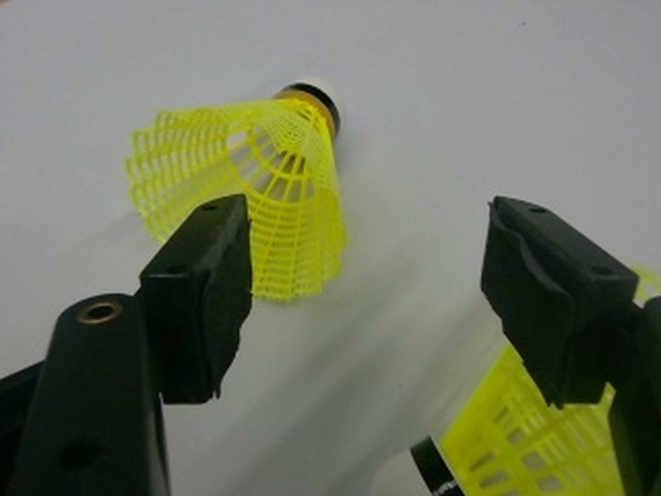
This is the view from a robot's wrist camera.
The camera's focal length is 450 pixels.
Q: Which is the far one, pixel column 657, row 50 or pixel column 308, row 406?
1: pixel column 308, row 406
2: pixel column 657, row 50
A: 2: pixel column 657, row 50
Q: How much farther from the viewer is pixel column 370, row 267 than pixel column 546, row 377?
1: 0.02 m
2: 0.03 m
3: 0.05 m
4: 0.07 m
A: 4: 0.07 m
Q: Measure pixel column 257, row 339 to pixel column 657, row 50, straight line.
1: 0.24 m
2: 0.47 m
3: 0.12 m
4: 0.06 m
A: 1: 0.24 m
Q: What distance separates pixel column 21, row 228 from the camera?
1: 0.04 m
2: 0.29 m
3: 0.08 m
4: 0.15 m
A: 4: 0.15 m
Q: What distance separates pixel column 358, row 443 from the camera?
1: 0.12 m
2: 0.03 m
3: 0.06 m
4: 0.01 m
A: 1: 0.12 m
